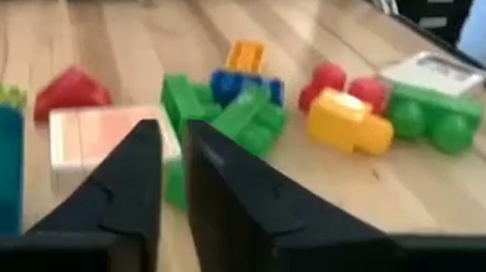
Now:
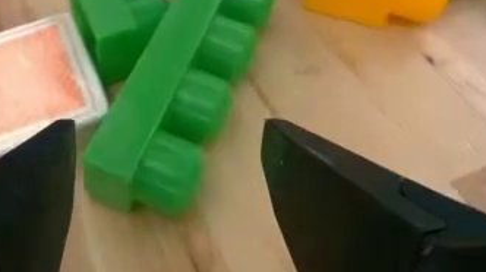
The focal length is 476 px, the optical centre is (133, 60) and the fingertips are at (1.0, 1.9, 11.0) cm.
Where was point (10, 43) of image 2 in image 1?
[126, 112]
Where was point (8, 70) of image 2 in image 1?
[124, 125]
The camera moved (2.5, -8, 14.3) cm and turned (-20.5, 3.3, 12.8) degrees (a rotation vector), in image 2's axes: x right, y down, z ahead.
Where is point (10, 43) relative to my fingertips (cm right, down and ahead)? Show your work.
In image 1: (126, 112)
Lens distortion: small
Corrected for the turn = (126, 112) rotated by (20.5, -3.3, -12.8) degrees = (90, -56)
Parallax in y = -56 - 43 = -99 px
Pixels from centre = -56 - 60 = -116 px
Depth = (focal length * move down - pixels from centre * move ahead) / parallax = (476 * (-8) - (-116) * 14.3) / (-99) = (-3808 - (-1658.8)) / (-99) = -2149.2 / (-99) = 21.7 cm
Right of the camera = (x - centre x) * depth / focal length = (10 - 133) * 21.7 / 476 = -5.6 cm
Down from the camera = (y - centre y) * depth / focal length = (43 - 60) * 21.7 / 476 = -0.8 cm
Offset = (right, down, depth) - fingertips = (-5.6, -0.8, 21.7) - (1.0, 1.9, 11.0) = (-6.6, -2.7, 10.7) cm
Between the fingers? no
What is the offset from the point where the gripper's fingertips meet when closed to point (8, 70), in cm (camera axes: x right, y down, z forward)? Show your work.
In image 1: (124, 125)
Lens distortion: small
Corrected for the turn = (124, 125) rotated by (20.5, -3.3, -12.8) degrees = (92, -43)
Parallax in y = -43 - 70 = -113 px
Pixels from centre = -43 - 60 = -103 px
Depth = (focal length * move down - pixels from centre * move ahead) / parallax = (476 * (-8) - (-103) * 14.3) / (-113) = (-3808 - (-1472.9)) / (-113) = -2335.1 / (-113) = 20.7 cm
Right of the camera = (x - centre x) * depth / focal length = (8 - 133) * 20.7 / 476 = -5.4 cm
Down from the camera = (y - centre y) * depth / focal length = (70 - 60) * 20.7 / 476 = 0.4 cm
Offset = (right, down, depth) - fingertips = (-5.4, 0.4, 20.7) - (1.0, 1.9, 11.0) = (-6.4, -1.5, 9.7) cm
Between the fingers? no
